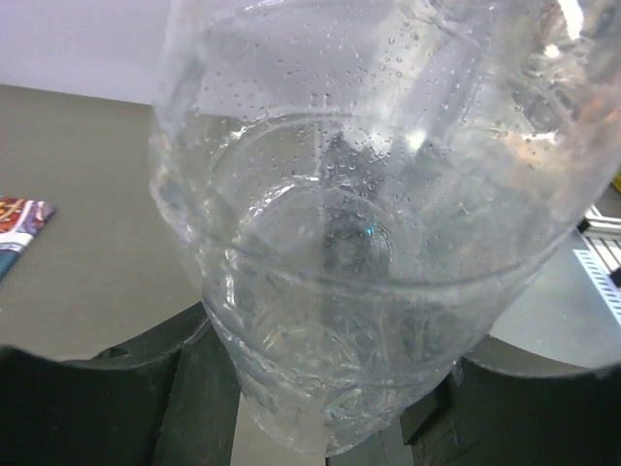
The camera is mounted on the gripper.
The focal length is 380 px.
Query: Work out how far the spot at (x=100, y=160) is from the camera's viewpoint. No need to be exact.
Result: around 619mm
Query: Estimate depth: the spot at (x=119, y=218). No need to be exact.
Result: around 546mm
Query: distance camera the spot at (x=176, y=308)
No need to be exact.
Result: around 468mm
